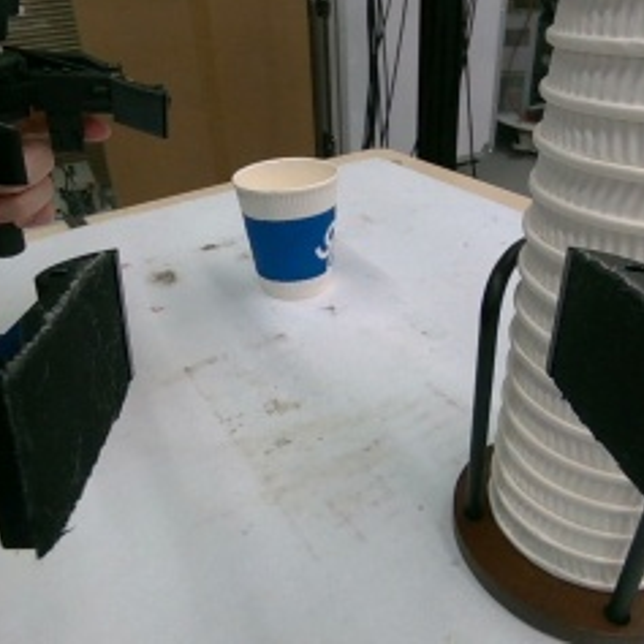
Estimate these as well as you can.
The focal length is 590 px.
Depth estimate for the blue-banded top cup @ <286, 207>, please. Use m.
Its depth is about 0.41 meters.
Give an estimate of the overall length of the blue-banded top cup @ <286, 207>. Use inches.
Estimated 4 inches.
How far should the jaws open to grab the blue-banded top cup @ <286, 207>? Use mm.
Something like 64 millimeters.
